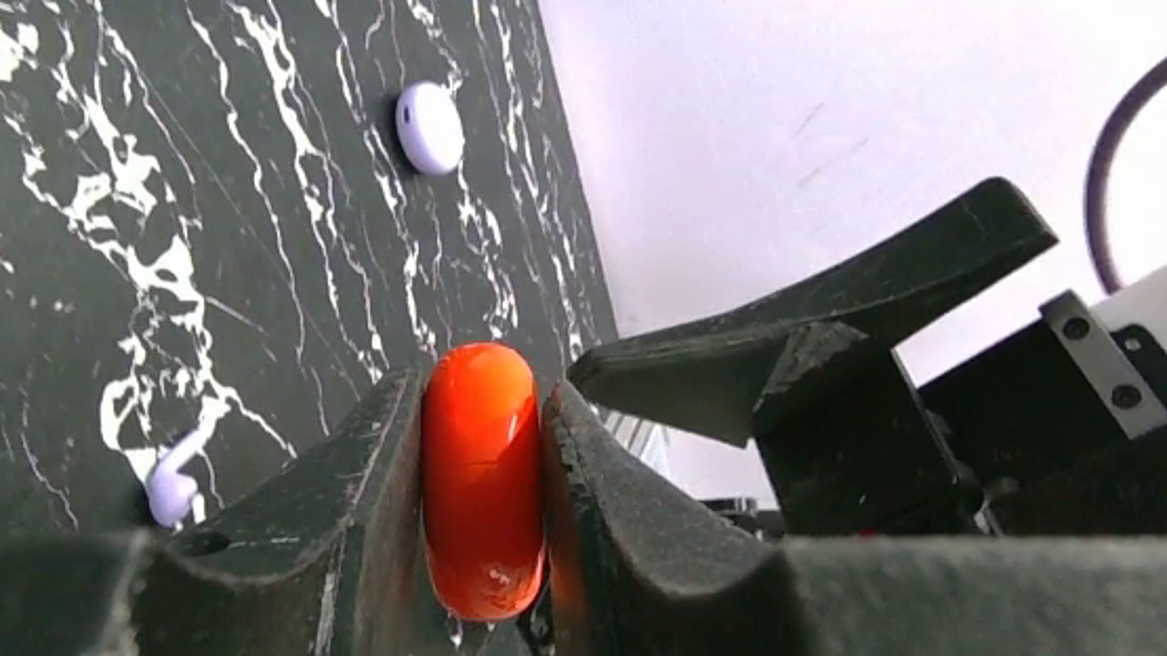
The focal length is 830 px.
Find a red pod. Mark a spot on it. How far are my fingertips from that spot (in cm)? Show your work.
Where the fingertips would meet: pixel (481, 392), depth ≈ 14.9 cm
Red pod: pixel (480, 417), depth ≈ 13.3 cm
Forward = object depth − fingertip depth = 13.3 − 14.9 = -1.6 cm
Right of the fingertips ≈ 0.0 cm
Down from the fingertips ≈ 0.2 cm
Straight-line distance = √(forward² + right² + down²) = √((-1.6)² + 0.0² + 0.2²) = 1.6 cm
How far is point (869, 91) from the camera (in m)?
0.667
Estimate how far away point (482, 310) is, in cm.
49.5
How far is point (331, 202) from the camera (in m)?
0.367
